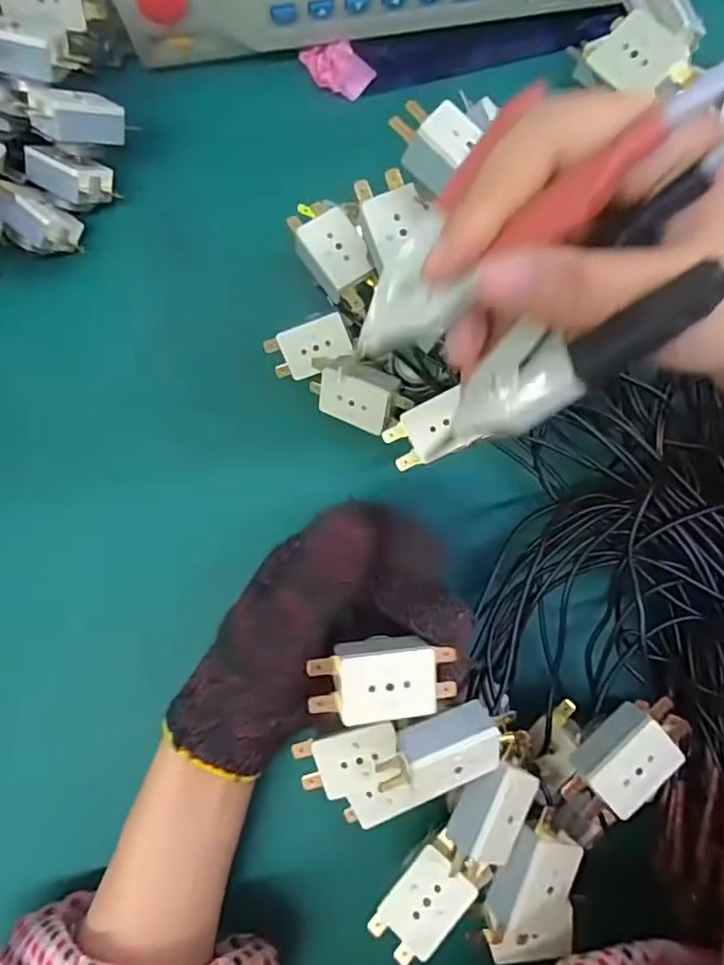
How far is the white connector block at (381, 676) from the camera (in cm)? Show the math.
Endpoints: (306, 674), (456, 654)
True size ≈ 6.0 cm
Size in pixels = √((456 − 306)² + (674 − 654)²) = 151 px
Focal length ≈ 570 px
Distance from the camera = focal length × true size ÷ size in pixels = 570 × 6.0 ÷ 151 = 22.6 cm
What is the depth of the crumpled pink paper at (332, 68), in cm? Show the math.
Endpoints: (307, 48), (355, 101)
True size ≈ 4.2 cm
Size in pixels = √((355 − 307)² + (101 − 48)²) = 72 px
Distance from the camera = focal length × true size ÷ size in pixels = 570 × 4.2 ÷ 72 = 33.2 cm
